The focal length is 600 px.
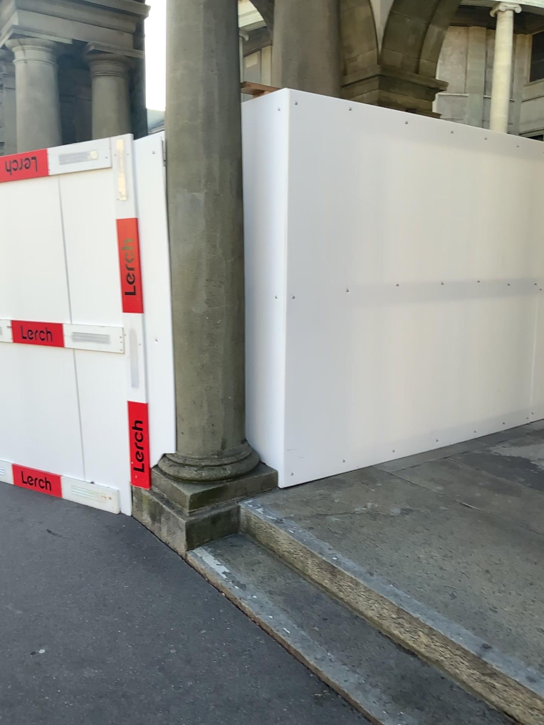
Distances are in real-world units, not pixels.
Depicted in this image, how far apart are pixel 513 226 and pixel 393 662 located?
3190 mm

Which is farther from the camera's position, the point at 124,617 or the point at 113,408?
the point at 113,408

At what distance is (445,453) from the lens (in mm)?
3998

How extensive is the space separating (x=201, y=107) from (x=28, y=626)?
2.45 m

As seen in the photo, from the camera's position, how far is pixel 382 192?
3445mm

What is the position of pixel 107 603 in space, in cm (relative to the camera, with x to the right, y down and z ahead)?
(-72, 109, 265)

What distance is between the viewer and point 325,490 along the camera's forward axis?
3.34m

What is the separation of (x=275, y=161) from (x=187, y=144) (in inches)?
18.0

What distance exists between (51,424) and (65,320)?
0.73 metres

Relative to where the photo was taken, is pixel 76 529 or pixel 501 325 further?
pixel 501 325

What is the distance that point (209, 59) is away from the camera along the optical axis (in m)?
2.88

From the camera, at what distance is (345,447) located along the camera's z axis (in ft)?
11.6

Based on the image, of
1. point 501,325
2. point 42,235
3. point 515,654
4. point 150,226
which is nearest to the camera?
point 515,654

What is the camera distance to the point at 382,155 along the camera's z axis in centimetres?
341

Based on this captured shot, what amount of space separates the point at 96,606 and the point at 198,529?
0.64 m

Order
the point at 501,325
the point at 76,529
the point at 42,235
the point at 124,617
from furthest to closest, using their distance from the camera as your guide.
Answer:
the point at 501,325
the point at 42,235
the point at 76,529
the point at 124,617

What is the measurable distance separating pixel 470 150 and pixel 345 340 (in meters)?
1.59

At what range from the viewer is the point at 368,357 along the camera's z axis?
3545 mm

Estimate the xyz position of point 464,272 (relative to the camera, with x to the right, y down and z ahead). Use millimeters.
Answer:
(1290, -551, 4008)

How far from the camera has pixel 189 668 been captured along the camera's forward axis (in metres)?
2.22

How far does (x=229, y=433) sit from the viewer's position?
129 inches

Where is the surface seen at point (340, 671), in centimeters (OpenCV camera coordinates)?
(25, 113, 215)

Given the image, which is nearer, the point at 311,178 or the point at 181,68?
the point at 181,68
